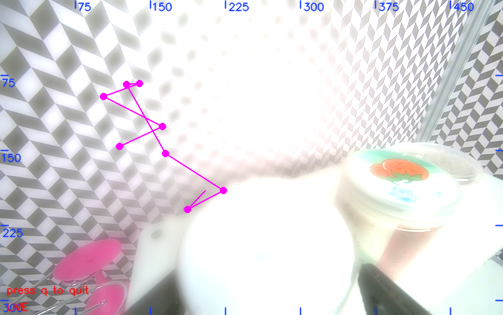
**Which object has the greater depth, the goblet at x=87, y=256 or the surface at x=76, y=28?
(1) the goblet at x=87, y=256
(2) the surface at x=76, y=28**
1

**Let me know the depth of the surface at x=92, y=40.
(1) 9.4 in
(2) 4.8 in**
1

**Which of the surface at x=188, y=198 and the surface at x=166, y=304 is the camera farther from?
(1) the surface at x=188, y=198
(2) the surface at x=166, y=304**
1

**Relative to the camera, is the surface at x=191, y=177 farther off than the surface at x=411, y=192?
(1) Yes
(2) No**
1

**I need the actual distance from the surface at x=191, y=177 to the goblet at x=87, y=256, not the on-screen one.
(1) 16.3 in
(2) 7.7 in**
2

